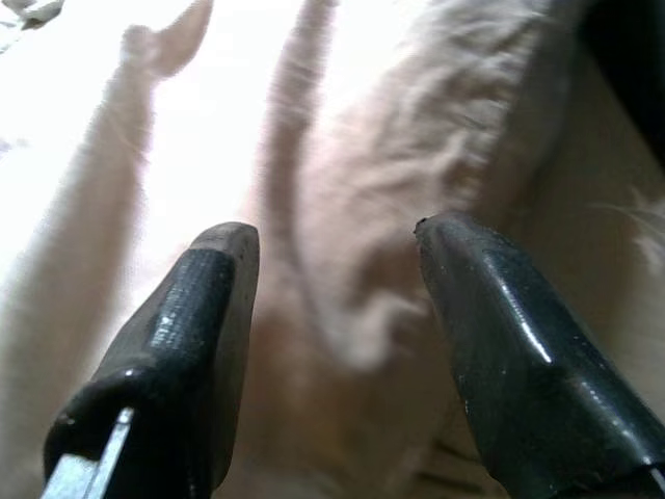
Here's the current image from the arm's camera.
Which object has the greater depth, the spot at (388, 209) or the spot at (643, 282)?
The spot at (643, 282)

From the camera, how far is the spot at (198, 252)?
Approx. 7.4 cm

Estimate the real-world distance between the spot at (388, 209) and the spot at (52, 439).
Approx. 11.7 cm

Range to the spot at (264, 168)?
Approx. 15.9 cm

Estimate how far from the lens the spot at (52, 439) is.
Approx. 5.9 cm

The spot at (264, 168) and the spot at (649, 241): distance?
Approx. 29.1 cm

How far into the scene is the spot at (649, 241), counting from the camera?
Approx. 29.7 cm

